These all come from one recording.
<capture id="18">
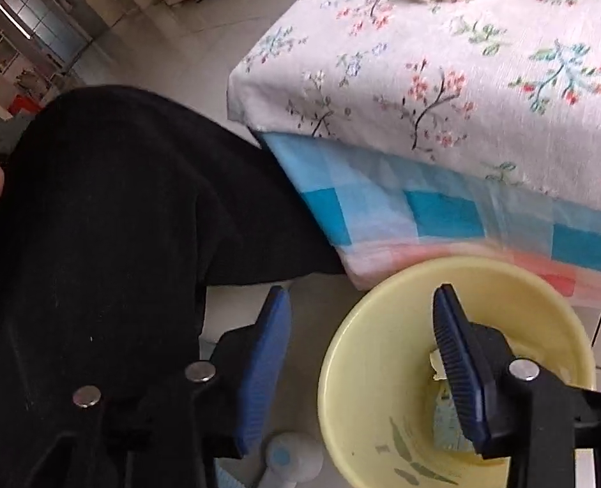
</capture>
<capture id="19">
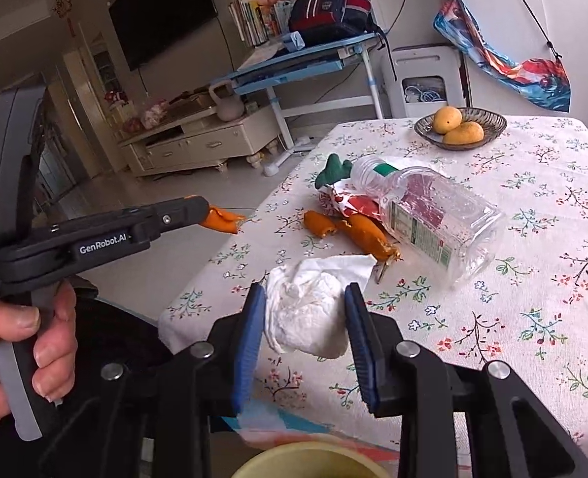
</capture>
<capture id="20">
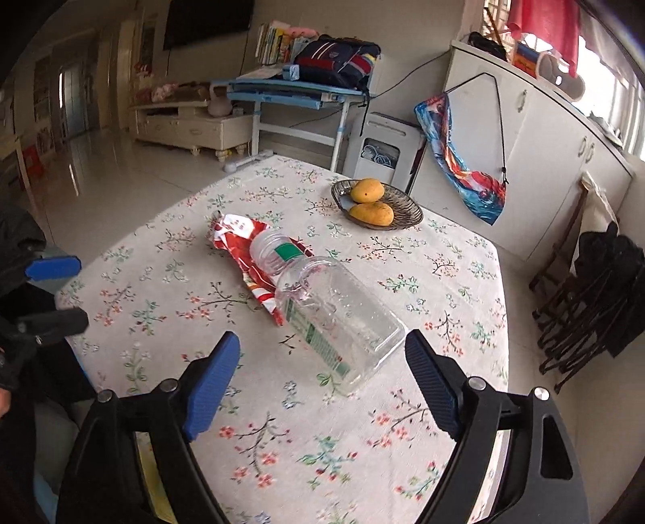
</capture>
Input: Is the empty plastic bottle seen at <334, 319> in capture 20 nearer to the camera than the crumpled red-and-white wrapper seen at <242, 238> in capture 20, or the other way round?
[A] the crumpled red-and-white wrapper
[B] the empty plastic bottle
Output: B
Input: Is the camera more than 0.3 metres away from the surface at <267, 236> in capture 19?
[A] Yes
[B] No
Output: A
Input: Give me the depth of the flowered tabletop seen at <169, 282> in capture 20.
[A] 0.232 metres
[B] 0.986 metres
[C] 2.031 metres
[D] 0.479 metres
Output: A
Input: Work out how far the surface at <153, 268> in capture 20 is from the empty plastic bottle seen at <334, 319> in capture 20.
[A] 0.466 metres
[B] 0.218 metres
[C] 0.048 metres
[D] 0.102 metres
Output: B
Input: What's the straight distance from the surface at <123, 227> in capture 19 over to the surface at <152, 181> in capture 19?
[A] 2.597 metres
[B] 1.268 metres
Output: A
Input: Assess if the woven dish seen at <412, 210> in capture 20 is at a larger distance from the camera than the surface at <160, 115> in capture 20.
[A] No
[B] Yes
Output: A
